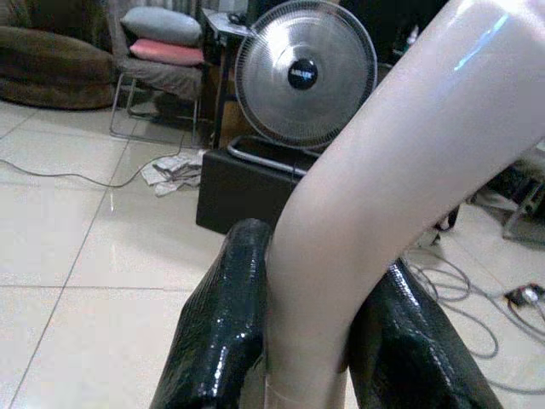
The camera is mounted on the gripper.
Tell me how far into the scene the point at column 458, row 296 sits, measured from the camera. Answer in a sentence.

The range from the camera to the point at column 458, row 296 is 116.0 centimetres.

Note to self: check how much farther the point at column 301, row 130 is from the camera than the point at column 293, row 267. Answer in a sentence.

The camera's distance to the point at column 301, row 130 is greater than its distance to the point at column 293, row 267 by 99.4 centimetres.

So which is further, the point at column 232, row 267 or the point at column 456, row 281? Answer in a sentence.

Of the point at column 232, row 267 and the point at column 456, row 281, the one sitting further away is the point at column 456, row 281.

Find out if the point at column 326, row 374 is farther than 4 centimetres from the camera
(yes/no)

Yes

